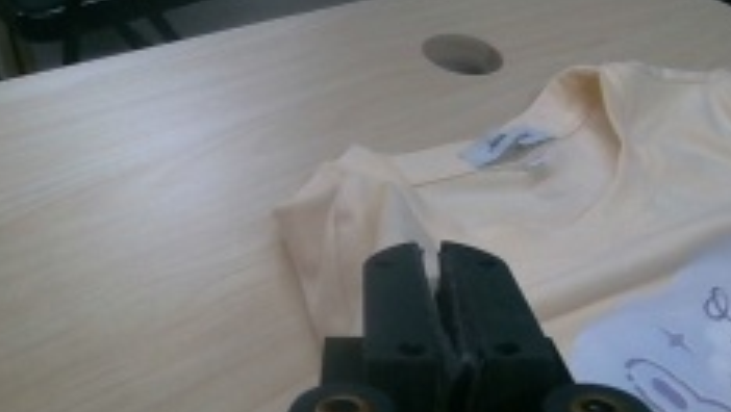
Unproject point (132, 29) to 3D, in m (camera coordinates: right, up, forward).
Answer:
(-0.402, 0.303, 1.186)

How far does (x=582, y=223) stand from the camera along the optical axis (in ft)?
0.975

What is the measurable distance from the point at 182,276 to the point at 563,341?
0.144 meters

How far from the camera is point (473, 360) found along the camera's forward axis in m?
0.080

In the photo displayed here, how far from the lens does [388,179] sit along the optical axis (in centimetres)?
28.6

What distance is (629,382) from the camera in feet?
0.758

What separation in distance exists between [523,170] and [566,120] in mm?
61

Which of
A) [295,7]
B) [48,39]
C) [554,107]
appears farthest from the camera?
[295,7]

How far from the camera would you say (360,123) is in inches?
13.62

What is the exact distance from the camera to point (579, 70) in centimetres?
36.5

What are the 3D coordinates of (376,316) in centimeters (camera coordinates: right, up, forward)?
(0.1, -1.5, 9.0)

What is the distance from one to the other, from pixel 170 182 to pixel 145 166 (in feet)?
0.053

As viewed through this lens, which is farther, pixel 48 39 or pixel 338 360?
pixel 48 39

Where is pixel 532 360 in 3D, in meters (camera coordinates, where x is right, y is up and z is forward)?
(0.019, -0.018, 0.077)

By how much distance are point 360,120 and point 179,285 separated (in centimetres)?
13.9

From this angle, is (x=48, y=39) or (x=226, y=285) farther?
(x=48, y=39)

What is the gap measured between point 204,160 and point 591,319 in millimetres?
179

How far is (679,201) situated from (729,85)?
12.2 centimetres

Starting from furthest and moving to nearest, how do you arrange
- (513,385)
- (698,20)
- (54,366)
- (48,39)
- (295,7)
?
(295,7) → (48,39) → (698,20) → (54,366) → (513,385)

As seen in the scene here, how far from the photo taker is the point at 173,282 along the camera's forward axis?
25.1cm

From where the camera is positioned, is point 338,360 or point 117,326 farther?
point 117,326

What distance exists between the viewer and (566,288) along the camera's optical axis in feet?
0.849

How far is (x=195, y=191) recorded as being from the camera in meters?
0.291
